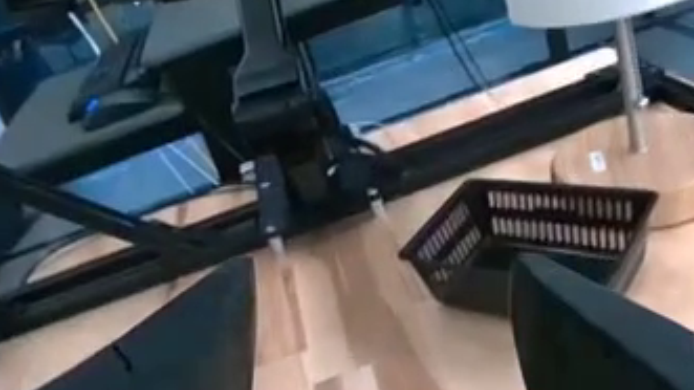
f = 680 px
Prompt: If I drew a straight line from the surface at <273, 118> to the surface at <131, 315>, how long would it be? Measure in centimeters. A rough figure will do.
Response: 24 cm

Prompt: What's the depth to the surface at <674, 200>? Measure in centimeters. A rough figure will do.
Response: 52 cm

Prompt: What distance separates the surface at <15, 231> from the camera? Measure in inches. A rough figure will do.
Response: 122 in

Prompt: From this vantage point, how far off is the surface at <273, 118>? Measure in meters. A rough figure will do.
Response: 0.63 m

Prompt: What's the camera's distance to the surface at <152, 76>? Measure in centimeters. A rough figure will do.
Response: 109 cm

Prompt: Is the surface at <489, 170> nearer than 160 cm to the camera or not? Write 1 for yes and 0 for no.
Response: 1

